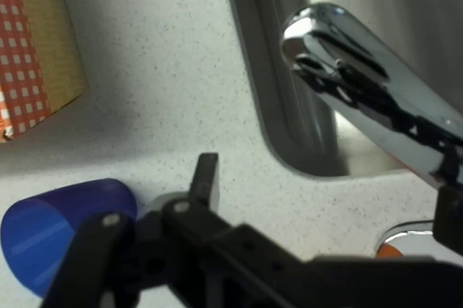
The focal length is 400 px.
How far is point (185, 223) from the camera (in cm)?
10.8
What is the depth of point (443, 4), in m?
0.37
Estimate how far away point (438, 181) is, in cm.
13.8
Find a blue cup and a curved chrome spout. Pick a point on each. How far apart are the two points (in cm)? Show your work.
Blue cup: at (41, 220), depth ≈ 31.8 cm
Curved chrome spout: at (339, 57), depth ≈ 12.4 cm
Offset in the image plane ≈ 21.6 cm
Depth offset = 31.8 − 12.4 = 19.4 cm
Straight-line distance = √(offset in the image plane² + depth offset²) = √(21.6² + 19.4²) = 29.0 cm
